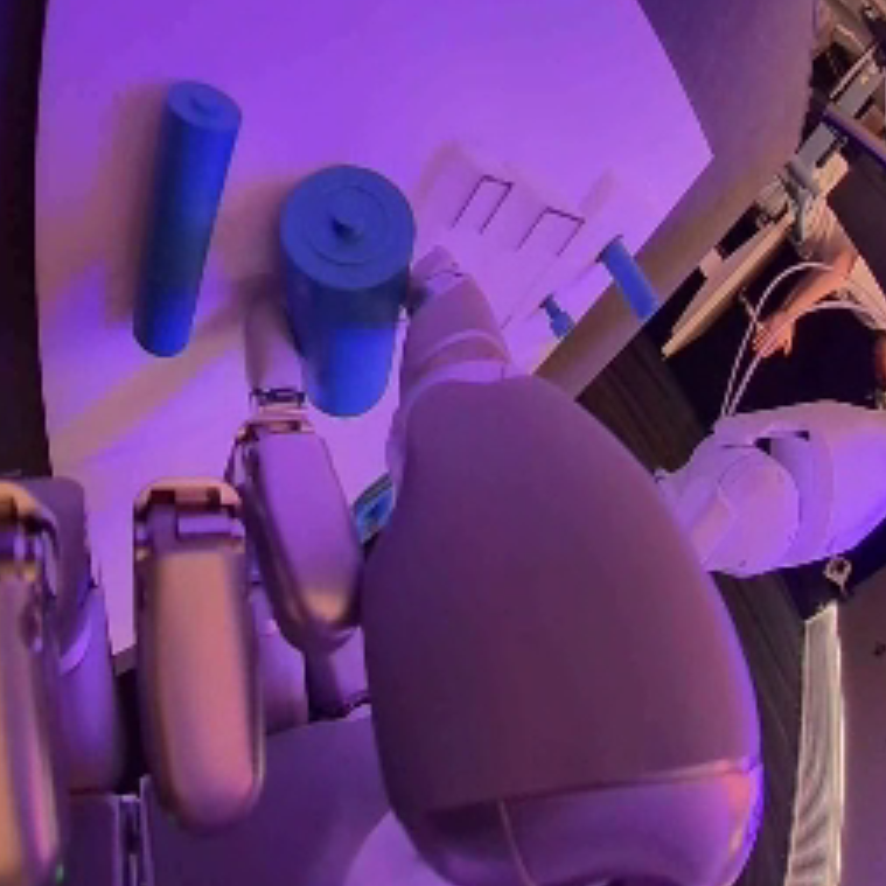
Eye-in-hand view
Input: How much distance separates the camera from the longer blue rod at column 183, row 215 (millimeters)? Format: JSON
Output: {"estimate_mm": 79}
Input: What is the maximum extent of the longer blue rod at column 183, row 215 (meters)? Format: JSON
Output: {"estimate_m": 0.05}
